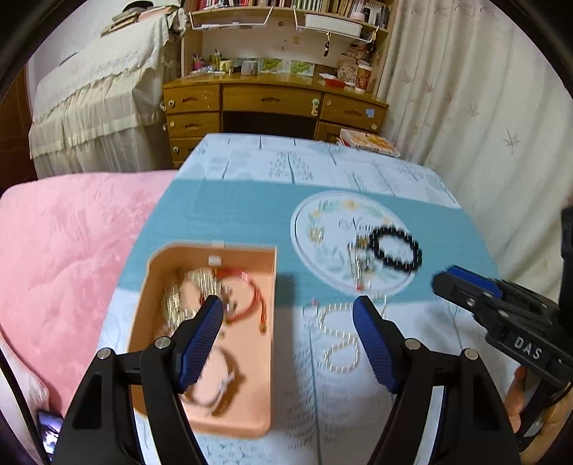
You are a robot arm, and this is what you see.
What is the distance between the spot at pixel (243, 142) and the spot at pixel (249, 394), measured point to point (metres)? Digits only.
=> 0.496
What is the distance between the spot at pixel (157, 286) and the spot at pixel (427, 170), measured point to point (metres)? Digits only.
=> 0.700
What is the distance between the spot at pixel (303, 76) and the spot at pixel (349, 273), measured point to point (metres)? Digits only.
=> 1.420
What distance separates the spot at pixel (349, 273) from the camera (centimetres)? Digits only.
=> 27.1
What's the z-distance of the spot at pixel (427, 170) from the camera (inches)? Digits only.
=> 21.0
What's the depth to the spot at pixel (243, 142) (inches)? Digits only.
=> 18.9
